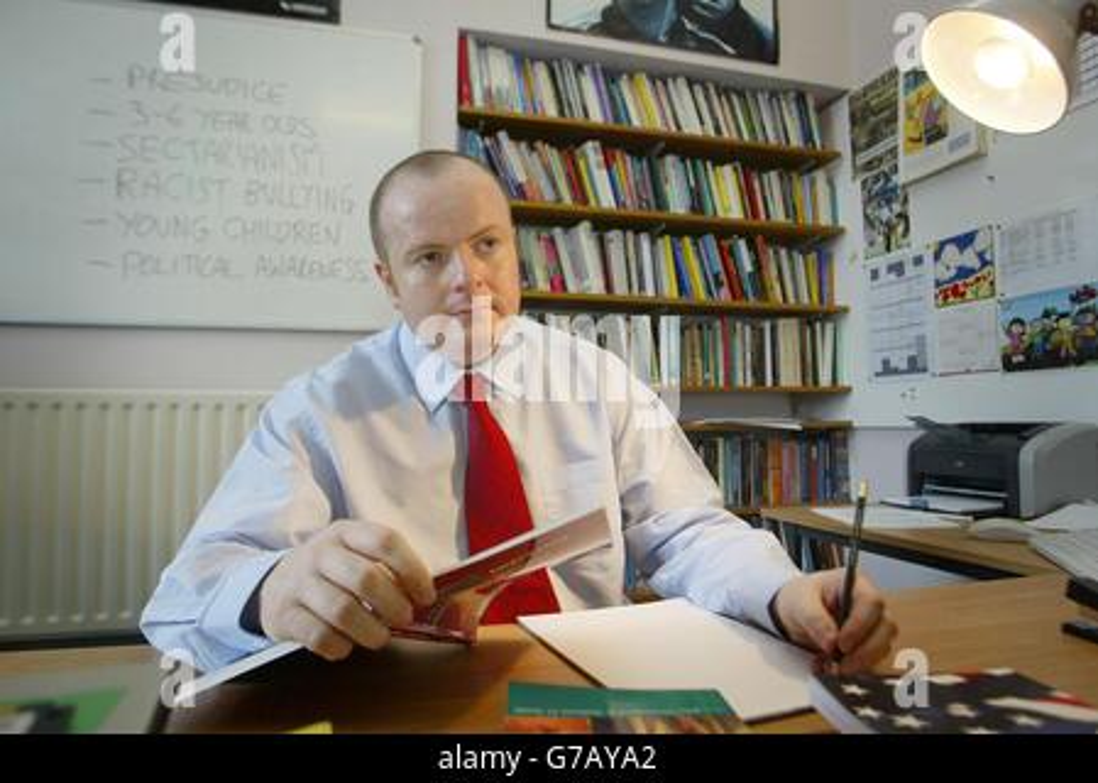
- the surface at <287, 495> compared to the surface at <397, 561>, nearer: the surface at <397, 561>
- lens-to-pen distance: 566 millimeters
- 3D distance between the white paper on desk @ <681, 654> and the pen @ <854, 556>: 149 millimeters
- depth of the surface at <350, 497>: 853 millimeters
